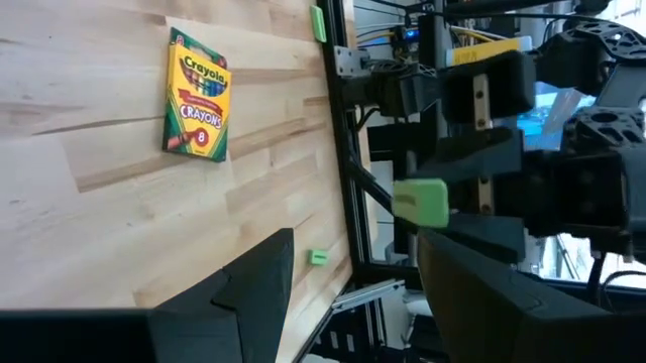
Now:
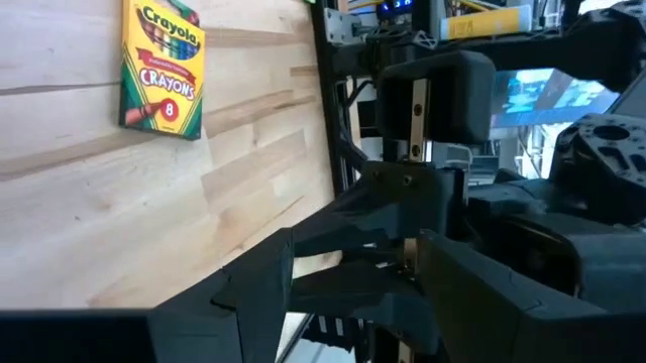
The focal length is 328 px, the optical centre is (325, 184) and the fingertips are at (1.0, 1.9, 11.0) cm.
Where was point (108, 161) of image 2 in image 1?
[153, 179]
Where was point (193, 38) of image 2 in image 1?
[221, 78]
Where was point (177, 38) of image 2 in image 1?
[209, 79]
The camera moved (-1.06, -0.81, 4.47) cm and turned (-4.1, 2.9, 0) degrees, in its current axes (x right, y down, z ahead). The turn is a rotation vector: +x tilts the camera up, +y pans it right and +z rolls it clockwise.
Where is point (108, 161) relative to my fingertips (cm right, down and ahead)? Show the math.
In image 1: (153, 179)
Lens distortion: small
Corrected for the turn = (153, 179) rotated by (4.1, -2.9, 0) degrees = (131, 155)
Disparity in x = 131 - 108 = 23 px
Pixels from centre = 131 - 325 = -194 px
Depth = (focal length · move right - pixels from centre · move ahead) / disparity = (328 · (-1.06) - (-194) · 4.47) / 23 = (-347.68 - (-867.18)) / 23 = 519.5 / 23 = 22.6 cm
Right of the camera ≈ -15.2 cm
Down from the camera ≈ -1.6 cm
From the fingertips = (right, down, depth) - fingertips = (-15.2, -1.6, 22.6) - (1.0, 1.9, 11.0) = (-16.2, -3.5, 11.6) cm
Between the fingers? no
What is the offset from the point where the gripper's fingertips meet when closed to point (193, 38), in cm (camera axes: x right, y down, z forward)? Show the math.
In image 1: (221, 78)
Lens distortion: small, but the shift is too small to rely on once the turn is undone
Depth ≈ 27.7 cm
Right of the camera ≈ -11.3 cm
Down from the camera ≈ -12.4 cm
From the fingertips = (right, down, depth) - fingertips = (-11.3, -12.4, 27.7) - (1.0, 1.9, 11.0) = (-12.3, -14.3, 16.7) cm
Between the fingers? no
